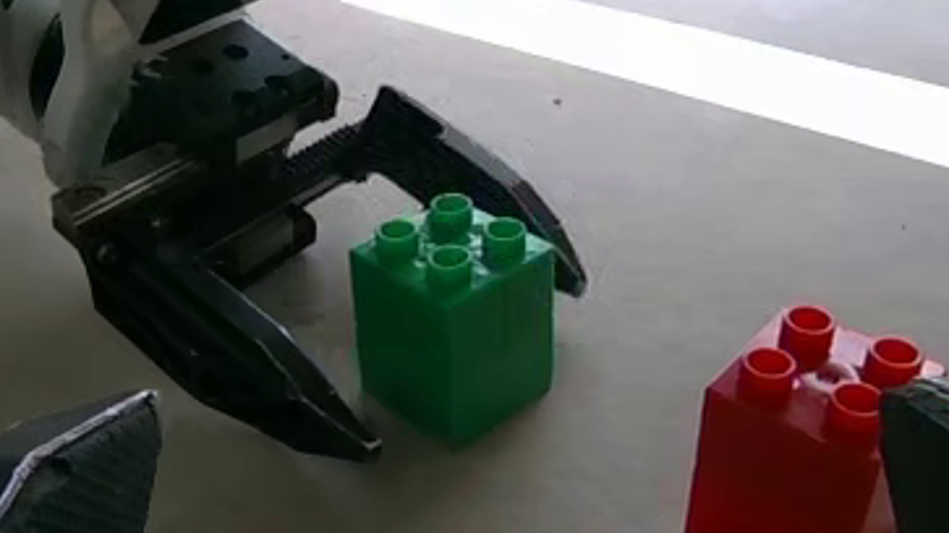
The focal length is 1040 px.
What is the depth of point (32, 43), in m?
0.27
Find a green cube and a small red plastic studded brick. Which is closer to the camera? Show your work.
Green cube: at (453, 280), depth: about 21.5 cm
Small red plastic studded brick: at (790, 502), depth: about 18.3 cm
Depths: 18.3 < 21.5
Closer: small red plastic studded brick
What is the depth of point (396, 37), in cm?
44.8
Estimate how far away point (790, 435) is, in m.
0.17
